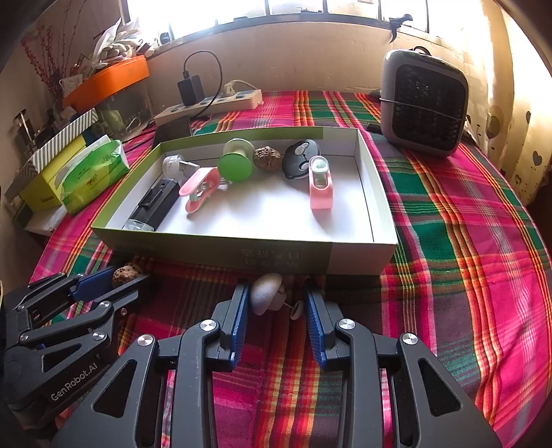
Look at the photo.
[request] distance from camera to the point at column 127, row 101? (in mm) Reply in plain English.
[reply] The depth of the point at column 127, row 101 is 391 millimetres.
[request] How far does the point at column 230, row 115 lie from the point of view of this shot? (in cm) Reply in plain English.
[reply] The depth of the point at column 230, row 115 is 35 centimetres.
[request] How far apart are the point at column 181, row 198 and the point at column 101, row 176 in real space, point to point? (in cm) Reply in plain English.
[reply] The direct distance between the point at column 181, row 198 and the point at column 101, row 176 works out to 17 centimetres.
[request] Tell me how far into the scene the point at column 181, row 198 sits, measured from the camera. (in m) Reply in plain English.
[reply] The z-distance from the camera to the point at column 181, row 198 is 0.20 metres.
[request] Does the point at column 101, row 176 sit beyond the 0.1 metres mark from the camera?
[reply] yes
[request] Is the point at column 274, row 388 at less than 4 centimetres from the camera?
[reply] no
